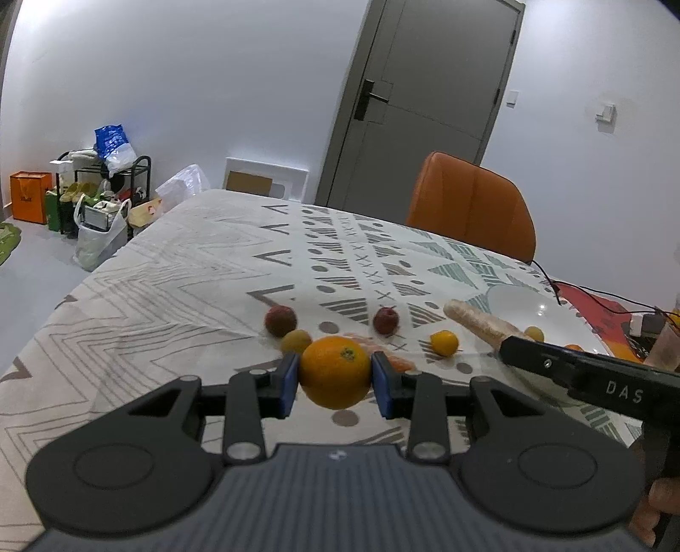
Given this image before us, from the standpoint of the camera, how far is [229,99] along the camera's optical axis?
1.430 m

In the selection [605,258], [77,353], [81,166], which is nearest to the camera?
[77,353]

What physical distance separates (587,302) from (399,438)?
2.263ft

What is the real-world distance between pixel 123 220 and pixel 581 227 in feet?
6.840

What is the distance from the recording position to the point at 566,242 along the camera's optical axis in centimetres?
104.0

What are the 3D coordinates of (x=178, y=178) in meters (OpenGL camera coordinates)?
(-0.823, 0.548, -1.429)

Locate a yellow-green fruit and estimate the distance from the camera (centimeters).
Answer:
[295,341], 22.5 centimeters

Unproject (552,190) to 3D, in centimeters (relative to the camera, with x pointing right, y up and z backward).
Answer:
(96.5, 42.1, -113.4)

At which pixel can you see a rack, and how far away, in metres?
[146,168], 1.493 metres

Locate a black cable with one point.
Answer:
(596, 295)

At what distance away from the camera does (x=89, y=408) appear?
0.140 meters

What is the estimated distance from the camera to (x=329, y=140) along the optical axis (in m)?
1.612

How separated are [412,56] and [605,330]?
162.8 centimetres

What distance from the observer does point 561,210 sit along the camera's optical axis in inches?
42.43

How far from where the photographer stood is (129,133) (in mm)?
1424

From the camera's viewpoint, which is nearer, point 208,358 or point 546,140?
point 208,358

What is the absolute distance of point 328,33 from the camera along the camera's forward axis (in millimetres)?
1285

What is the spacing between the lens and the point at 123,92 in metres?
1.284

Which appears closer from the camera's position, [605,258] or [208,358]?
[208,358]

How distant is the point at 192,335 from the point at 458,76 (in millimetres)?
1916

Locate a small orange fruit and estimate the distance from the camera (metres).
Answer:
(444,343), 0.281 metres

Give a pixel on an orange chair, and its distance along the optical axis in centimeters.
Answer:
(471, 204), 87.7 centimeters
